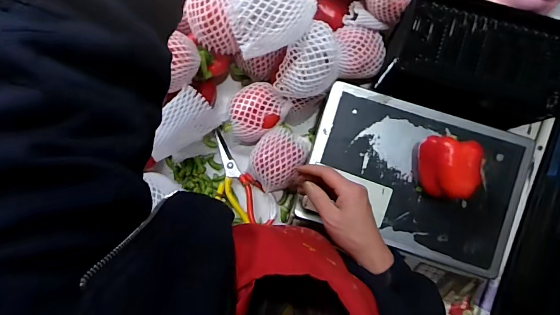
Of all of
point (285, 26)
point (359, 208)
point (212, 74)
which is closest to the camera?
point (359, 208)

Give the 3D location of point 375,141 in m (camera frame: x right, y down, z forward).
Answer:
(0.152, -0.026, 0.576)

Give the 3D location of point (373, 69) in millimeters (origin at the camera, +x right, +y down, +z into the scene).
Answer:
(162, -151, 626)

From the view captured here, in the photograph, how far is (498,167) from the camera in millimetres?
567

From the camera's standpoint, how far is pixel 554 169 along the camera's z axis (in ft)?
2.03

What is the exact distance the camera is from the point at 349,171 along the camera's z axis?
0.57 m

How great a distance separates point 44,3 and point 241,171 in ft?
1.64

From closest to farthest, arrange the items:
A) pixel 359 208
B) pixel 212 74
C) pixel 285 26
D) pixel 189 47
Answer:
pixel 359 208 → pixel 285 26 → pixel 189 47 → pixel 212 74

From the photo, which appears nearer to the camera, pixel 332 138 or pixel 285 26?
pixel 285 26

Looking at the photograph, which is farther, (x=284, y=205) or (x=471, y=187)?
(x=284, y=205)

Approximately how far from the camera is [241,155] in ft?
2.25

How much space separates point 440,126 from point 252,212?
0.35 metres

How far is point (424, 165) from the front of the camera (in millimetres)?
530

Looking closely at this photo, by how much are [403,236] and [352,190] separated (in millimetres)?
181

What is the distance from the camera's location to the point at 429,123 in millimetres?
572

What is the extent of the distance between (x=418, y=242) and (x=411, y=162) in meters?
0.13

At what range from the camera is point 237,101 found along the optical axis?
61.4 centimetres

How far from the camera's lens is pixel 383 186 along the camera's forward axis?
57.3 centimetres

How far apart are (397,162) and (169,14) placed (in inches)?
16.74

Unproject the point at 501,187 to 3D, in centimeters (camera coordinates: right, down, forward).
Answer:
(34.5, 4.7, 56.5)

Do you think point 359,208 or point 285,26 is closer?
point 359,208

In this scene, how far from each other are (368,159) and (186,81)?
1.030 feet

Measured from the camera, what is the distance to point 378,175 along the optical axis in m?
0.57
